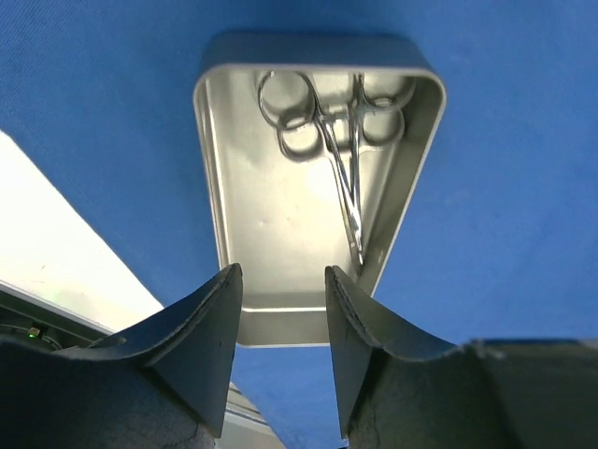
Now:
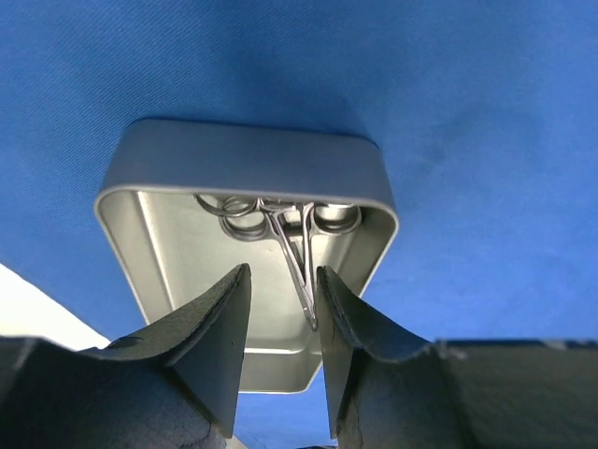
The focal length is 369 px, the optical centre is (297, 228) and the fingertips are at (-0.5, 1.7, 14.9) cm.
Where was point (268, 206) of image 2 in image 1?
[322, 115]
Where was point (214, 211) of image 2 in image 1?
[273, 125]
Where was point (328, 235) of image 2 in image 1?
[374, 151]
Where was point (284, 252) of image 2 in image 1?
[334, 172]
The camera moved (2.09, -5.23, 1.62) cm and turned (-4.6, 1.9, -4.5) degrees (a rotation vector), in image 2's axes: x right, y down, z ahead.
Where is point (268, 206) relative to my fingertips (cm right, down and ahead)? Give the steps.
Same point in image 1: (322, 115)
Lens distortion: small
With the camera's turn undone = (322, 115) rotated by (4.6, -1.9, 4.5) degrees = (320, 84)
Shift in y = 84 - 206 = -122 px
Pixels from centre = 84 - 228 = -144 px
Depth = (focal length * move down - pixels from centre * move ahead) / shift = (369 * (-5.23) - (-144) * 1.62) / (-122) = (-1929.87 - (-233.28)) / (-122) = -1696.59 / (-122) = 13.9 cm
Right of the camera = (x - centre x) * depth / focal length = (268 - 297) * 13.9 / 369 = -1.1 cm
Down from the camera = (y - centre y) * depth / focal length = (206 - 228) * 13.9 / 369 = -0.8 cm
Offset = (right, down, depth) - fingertips = (-1.1, -0.8, 13.9) - (-0.5, 1.7, 14.9) = (-0.6, -2.5, -1.0) cm
Between the fingers? no
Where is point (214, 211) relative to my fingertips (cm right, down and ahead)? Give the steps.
Same point in image 1: (273, 125)
Lens distortion: small
With the camera's turn undone = (273, 125) rotated by (4.6, -1.9, 4.5) degrees = (269, 90)
Shift in y = 90 - 211 = -121 px
Pixels from centre = 90 - 228 = -138 px
Depth = (focal length * move down - pixels from centre * move ahead) / shift = (369 * (-5.23) - (-138) * 1.62) / (-121) = (-1929.87 - (-223.56)) / (-121) = -1706.31 / (-121) = 14.1 cm
Right of the camera = (x - centre x) * depth / focal length = (214 - 297) * 14.1 / 369 = -3.2 cm
Down from the camera = (y - centre y) * depth / focal length = (211 - 228) * 14.1 / 369 = -0.6 cm
Offset = (right, down, depth) - fingertips = (-3.2, -0.6, 14.1) - (-0.5, 1.7, 14.9) = (-2.7, -2.3, -0.8) cm
Between the fingers? no
